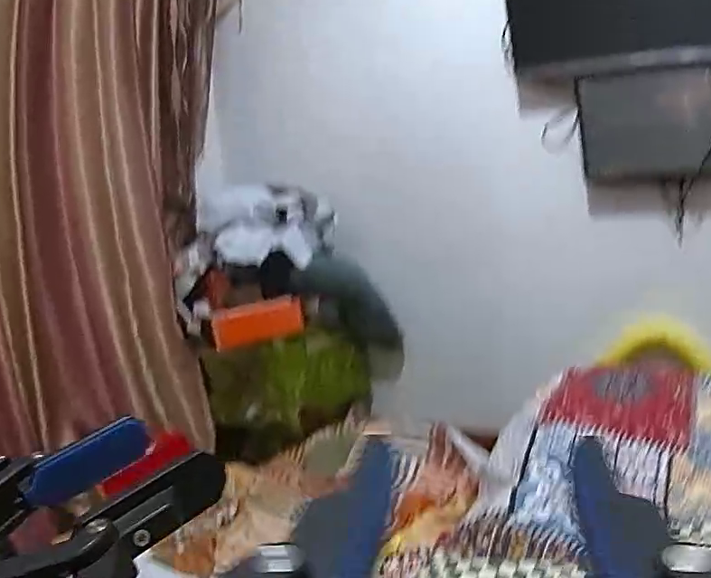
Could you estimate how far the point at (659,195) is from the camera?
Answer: 135.0cm
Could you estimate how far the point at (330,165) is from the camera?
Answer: 199.5cm
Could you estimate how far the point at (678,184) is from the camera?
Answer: 130.9cm
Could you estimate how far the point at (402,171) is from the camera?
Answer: 182.3cm
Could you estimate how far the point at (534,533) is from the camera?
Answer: 63.0cm
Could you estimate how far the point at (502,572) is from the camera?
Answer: 49.3cm
